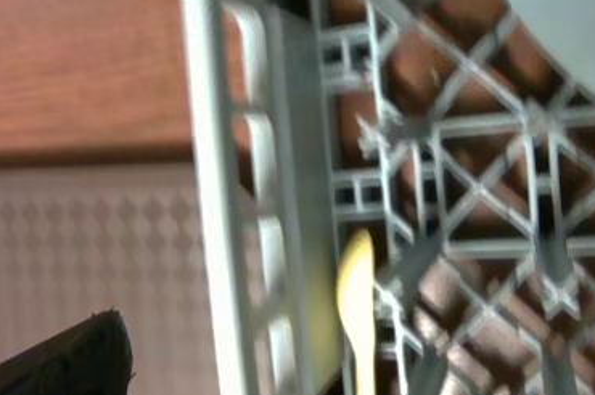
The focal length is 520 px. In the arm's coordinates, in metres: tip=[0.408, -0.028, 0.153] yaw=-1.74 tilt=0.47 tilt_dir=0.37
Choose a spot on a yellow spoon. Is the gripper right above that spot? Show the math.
Yellow spoon: at (356, 296)
Where the gripper would land: (460, 234)
Gap right in the picture ~ -0.043 m
Gap up in the picture ~ -0.026 m
Picture right, in the arm's axes = (cos(yaw), sin(yaw)) = (cos(-1.74), sin(-1.74)) = (-0.168, -0.986)
Picture up, in the arm's axes = (-sin(yaw), cos(yaw)) = (0.986, -0.168)
Move = gap right * picture right + gap up * picture up = -0.043 * (-0.168, -0.986) + (-0.026) * (0.986, -0.168) = (-0.018, 0.047) m
Goal = tip + move = (0.408, -0.028) + (-0.018, 0.047) = (0.390, 0.019) m
Distance to move = sqrt((-0.018)**2 + 0.047**2) = 0.050 m
Lined up (within 0.02 m)? 0.050 >= 0.02, so no
